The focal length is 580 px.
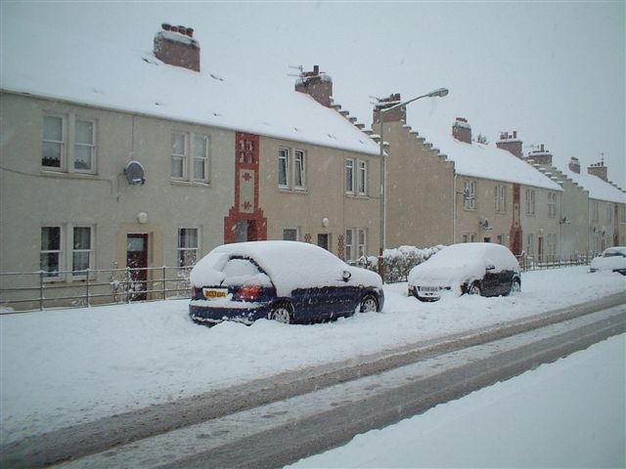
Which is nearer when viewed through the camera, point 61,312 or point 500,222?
point 61,312

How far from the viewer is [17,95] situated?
52.7 ft

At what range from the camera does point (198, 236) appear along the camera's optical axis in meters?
20.8

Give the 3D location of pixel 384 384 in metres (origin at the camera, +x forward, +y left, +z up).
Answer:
(8.26, -1.02, -2.12)

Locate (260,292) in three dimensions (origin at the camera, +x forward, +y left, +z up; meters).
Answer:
(11.10, 0.99, -1.11)

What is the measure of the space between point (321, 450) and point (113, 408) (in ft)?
9.14

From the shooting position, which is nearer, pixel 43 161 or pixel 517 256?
pixel 43 161

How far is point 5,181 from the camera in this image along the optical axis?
52.1 ft

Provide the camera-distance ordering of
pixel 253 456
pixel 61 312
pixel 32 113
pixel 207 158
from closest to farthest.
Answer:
pixel 253 456 → pixel 61 312 → pixel 32 113 → pixel 207 158

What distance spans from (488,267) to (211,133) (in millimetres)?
10607

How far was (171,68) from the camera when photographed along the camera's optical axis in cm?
2334

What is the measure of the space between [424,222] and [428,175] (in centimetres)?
283

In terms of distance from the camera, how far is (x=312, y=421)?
21.6ft

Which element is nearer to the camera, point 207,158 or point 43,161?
point 43,161

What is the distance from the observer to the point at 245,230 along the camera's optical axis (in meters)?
22.7

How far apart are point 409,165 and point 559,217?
19.9 m

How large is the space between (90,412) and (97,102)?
13.0 metres

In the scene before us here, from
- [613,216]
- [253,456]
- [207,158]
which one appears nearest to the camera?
[253,456]

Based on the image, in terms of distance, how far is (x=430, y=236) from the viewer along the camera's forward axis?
115 ft

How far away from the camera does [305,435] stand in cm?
611

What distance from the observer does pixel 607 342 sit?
10547mm

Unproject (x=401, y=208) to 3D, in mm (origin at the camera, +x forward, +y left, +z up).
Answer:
(36219, -5486, 1606)

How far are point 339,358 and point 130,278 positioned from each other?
9720 mm
